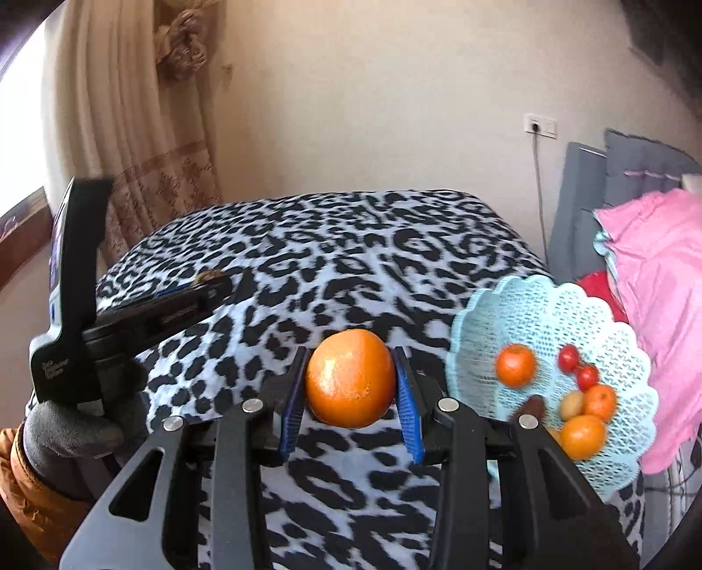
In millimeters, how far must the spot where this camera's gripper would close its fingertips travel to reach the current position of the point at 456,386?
75

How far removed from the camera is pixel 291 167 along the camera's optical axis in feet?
3.656

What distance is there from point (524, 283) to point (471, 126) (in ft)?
3.286

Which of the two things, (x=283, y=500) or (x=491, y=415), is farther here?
(x=491, y=415)

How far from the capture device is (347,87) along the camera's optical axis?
87.3 cm

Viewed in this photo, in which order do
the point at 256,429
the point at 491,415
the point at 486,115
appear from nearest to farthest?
the point at 256,429 → the point at 491,415 → the point at 486,115

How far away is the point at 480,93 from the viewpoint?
0.793 metres

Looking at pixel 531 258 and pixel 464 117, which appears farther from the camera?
pixel 464 117

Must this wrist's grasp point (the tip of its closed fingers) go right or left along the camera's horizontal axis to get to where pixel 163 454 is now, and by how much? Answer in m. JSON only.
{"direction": "left", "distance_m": 0.049}

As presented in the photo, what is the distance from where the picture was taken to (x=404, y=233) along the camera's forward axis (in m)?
0.397

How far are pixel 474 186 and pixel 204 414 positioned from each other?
1.215m

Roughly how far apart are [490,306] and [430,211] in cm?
28.6

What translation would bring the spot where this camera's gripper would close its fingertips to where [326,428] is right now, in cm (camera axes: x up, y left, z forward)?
(-7.3, 1.8, 6.1)

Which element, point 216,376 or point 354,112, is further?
point 354,112

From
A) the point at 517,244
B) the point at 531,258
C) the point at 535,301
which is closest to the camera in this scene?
the point at 535,301

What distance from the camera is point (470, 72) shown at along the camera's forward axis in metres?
0.744

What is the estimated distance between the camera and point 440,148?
3.187 ft

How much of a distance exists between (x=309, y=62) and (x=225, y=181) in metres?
0.712

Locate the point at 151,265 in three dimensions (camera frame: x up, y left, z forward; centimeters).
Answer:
(4.0, 35.1, 39.0)

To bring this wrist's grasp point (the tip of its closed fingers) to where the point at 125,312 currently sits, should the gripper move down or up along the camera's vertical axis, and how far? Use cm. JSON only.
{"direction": "up", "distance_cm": 2.4}

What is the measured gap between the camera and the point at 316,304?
29.8 cm

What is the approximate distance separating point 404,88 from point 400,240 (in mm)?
876

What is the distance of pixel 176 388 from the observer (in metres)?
0.217

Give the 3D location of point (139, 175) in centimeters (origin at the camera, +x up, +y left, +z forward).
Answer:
(40.7, 75.6, 69.9)

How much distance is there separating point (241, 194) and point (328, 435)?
1292 mm

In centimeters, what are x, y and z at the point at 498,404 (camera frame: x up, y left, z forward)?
(-9.7, -12.5, 18.5)

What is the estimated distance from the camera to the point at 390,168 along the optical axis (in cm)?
105.9
